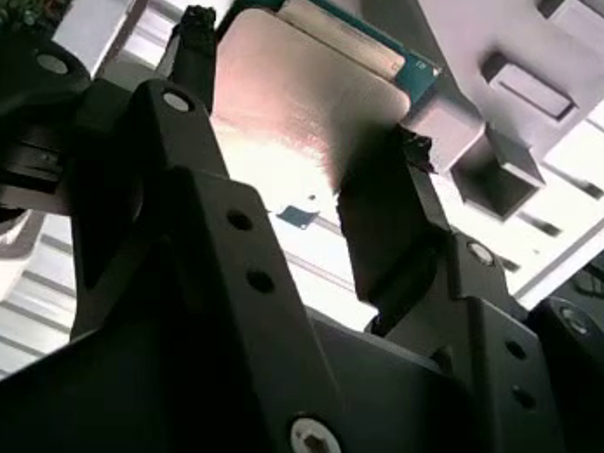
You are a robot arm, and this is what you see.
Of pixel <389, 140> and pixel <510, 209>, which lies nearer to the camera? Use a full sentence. Between pixel <389, 140> and pixel <510, 209>, the one more in the foreground is pixel <389, 140>.
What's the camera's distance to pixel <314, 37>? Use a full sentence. In this image, the depth of pixel <314, 37> is roughly 0.134 m.
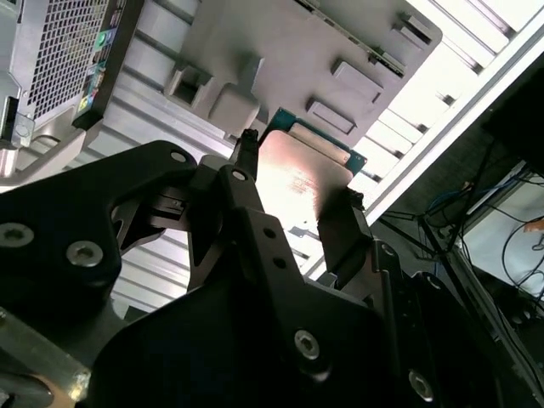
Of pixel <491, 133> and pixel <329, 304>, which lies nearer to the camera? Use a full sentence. Between pixel <491, 133> and pixel <329, 304>, the one more in the foreground is pixel <329, 304>.
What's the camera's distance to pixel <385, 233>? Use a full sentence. In this image, the depth of pixel <385, 233> is roughly 1.561 m.
